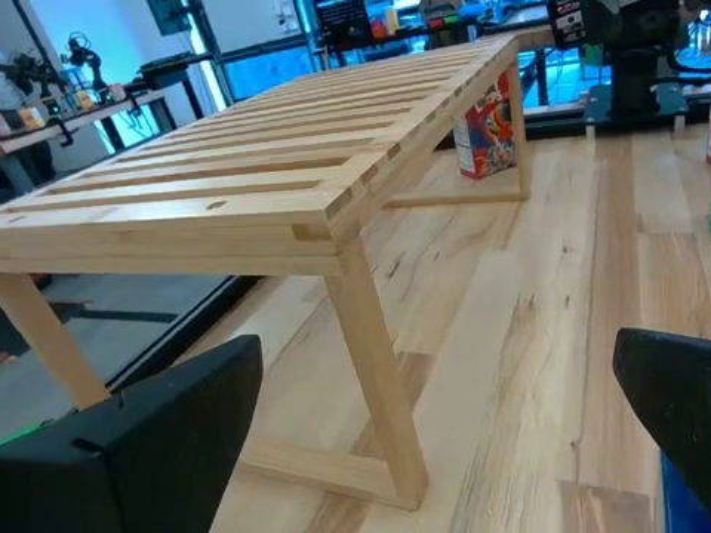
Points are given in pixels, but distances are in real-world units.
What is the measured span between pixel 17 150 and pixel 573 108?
9.425ft

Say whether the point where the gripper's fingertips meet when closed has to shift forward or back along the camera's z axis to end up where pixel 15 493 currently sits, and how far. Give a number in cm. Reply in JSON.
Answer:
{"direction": "back", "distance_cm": 5.9}

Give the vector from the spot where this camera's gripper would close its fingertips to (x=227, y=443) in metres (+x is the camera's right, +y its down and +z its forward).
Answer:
(-0.043, 0.013, -0.017)

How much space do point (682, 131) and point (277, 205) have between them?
62.3 centimetres

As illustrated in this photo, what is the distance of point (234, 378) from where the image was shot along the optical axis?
95mm

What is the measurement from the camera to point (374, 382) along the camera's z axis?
20.8 centimetres

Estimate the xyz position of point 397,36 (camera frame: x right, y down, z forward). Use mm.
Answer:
(247, -1330, 2761)

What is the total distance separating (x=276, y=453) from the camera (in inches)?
12.07

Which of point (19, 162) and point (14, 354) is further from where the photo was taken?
point (19, 162)

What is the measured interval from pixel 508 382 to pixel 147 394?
0.876 ft

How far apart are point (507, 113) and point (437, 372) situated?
1.258 ft

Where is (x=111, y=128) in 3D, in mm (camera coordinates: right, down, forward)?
(-1620, -925, 3328)

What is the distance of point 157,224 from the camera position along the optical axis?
0.206 meters

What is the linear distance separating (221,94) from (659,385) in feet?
13.619

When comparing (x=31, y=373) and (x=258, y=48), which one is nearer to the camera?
(x=31, y=373)

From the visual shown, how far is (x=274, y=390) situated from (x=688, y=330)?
29.4cm

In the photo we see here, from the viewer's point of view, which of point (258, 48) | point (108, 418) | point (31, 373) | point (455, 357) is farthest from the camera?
point (258, 48)

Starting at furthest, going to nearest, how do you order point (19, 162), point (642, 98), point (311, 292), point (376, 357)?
point (19, 162) → point (642, 98) → point (311, 292) → point (376, 357)

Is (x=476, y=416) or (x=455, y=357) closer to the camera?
(x=476, y=416)

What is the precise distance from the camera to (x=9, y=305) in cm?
30.0

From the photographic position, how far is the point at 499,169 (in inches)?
24.21

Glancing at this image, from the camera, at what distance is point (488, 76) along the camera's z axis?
0.375 m

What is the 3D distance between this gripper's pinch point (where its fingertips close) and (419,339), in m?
0.269

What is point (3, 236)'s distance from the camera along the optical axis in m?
0.259

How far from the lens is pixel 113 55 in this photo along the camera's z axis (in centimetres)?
367.8

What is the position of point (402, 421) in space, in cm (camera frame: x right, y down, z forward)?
(2.2, 7.4, 22.6)

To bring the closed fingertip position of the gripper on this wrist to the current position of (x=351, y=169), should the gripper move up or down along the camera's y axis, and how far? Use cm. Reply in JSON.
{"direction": "up", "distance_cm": 6.1}
